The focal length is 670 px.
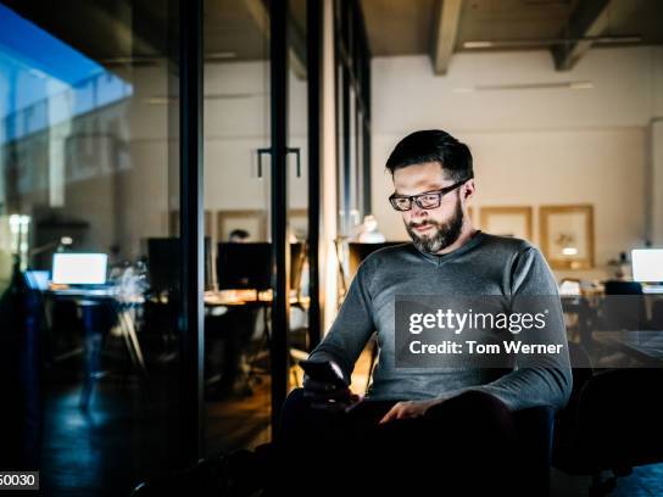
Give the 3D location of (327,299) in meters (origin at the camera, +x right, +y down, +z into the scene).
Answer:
(-0.04, 0.43, 5.70)

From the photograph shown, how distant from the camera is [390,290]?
83.5 inches

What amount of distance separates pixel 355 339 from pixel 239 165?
30.7 ft

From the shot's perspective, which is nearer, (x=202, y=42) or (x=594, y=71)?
(x=202, y=42)

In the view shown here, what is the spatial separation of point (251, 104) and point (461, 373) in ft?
31.6

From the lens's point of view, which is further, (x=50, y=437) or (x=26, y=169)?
(x=26, y=169)

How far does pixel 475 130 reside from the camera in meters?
11.4

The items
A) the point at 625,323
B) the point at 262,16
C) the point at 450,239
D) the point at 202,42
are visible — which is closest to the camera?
the point at 450,239

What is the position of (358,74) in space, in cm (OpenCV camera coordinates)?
(39, -245, 939)

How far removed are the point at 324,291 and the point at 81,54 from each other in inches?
297

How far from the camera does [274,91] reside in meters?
3.92

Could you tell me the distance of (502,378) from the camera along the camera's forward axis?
5.99 feet

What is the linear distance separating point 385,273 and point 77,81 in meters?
11.3

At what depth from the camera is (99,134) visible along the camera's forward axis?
484 inches

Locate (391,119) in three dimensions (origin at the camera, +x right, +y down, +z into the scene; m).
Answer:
(1.02, -2.18, 11.30)

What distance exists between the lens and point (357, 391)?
549 cm

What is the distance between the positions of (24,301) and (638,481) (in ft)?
9.53

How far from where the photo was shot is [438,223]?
2107 millimetres

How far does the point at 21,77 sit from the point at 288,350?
7717mm

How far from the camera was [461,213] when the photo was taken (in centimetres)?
216

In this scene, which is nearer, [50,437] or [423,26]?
[50,437]

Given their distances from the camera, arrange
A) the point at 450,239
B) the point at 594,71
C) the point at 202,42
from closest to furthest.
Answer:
the point at 450,239
the point at 202,42
the point at 594,71

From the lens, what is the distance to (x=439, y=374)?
1.97 metres
